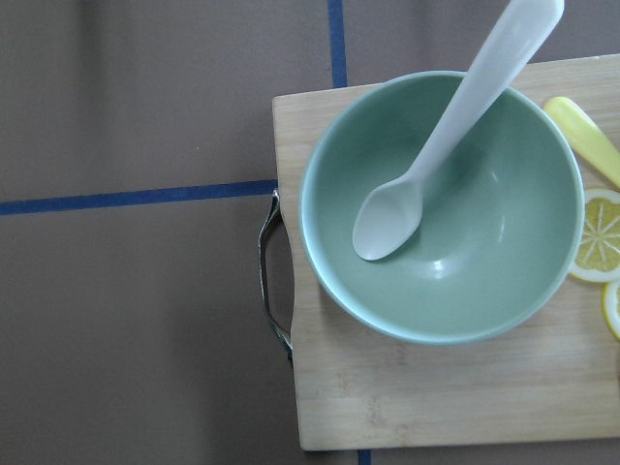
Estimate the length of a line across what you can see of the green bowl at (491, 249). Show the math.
True size ≈ 13.6 cm
Edges: (307, 166), (575, 252)
Apparent size = √((575 - 307)² + (252 - 166)²) = 281 px
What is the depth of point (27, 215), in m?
0.34
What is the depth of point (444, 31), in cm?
31.3
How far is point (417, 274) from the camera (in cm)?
26.8
